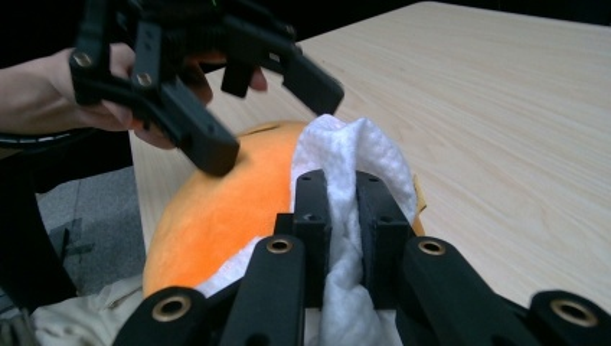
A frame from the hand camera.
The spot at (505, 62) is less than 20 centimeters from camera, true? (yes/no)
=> no
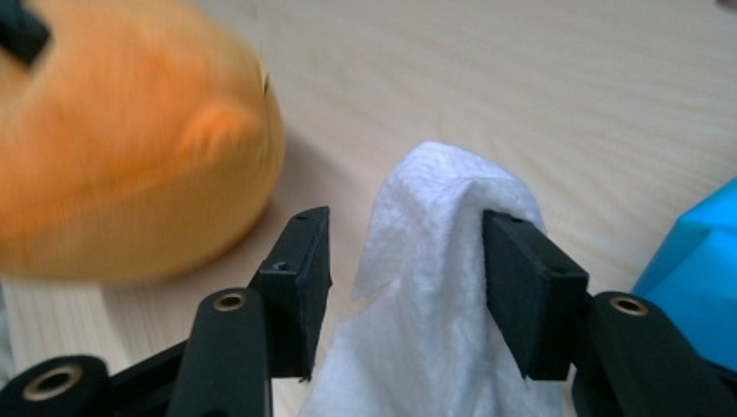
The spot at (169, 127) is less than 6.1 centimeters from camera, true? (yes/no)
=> no
